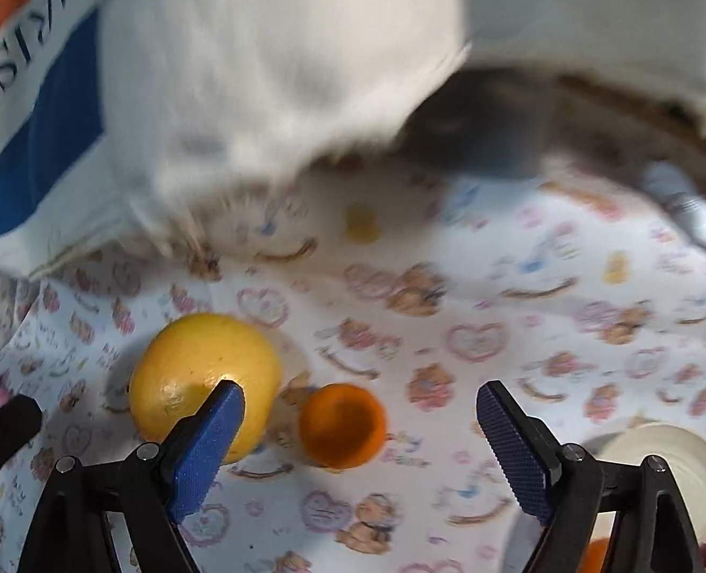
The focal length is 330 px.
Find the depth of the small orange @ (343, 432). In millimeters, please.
157 millimeters
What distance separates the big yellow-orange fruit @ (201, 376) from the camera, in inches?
5.3 inches
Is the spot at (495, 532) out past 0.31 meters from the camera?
no
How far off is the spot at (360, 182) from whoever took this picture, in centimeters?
14.4 centimeters
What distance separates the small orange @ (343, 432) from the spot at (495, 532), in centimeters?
10.7 centimeters
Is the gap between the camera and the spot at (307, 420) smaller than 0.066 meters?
no
